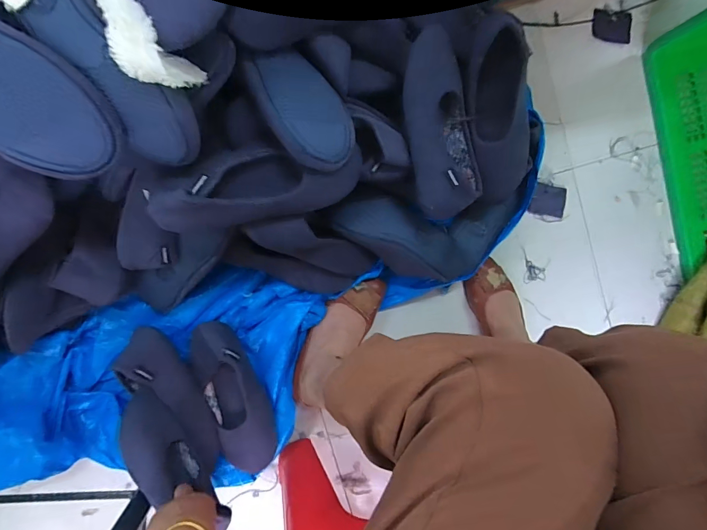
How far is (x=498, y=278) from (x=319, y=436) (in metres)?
0.437

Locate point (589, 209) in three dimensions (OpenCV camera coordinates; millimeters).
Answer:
(475, -113, 755)

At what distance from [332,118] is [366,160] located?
8.4 centimetres

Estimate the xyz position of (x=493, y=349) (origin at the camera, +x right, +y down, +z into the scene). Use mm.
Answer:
(110, 66, 296)

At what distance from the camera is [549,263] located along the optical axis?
747mm

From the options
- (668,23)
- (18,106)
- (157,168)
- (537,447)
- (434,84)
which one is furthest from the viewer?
(668,23)

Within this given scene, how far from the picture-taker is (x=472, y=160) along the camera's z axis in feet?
1.812

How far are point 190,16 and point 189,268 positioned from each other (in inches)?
12.38

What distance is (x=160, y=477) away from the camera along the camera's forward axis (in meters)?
0.532

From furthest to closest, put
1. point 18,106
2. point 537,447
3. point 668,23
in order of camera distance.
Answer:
point 668,23 > point 18,106 > point 537,447

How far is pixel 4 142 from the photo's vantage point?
1.081 ft

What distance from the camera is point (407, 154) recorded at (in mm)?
536

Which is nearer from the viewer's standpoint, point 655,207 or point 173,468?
point 173,468

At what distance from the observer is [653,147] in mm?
775

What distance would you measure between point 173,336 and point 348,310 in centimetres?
29.5

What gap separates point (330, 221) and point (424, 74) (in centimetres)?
23.9

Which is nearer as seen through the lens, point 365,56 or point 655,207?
point 365,56

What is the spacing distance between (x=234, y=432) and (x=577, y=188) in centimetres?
78.3

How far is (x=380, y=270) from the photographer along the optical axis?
25.67 inches

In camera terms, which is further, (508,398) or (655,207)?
(655,207)

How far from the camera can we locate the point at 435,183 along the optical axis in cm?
53.7

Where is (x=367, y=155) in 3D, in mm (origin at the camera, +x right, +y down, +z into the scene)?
(19, -154, 527)

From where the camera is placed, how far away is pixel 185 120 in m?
0.378
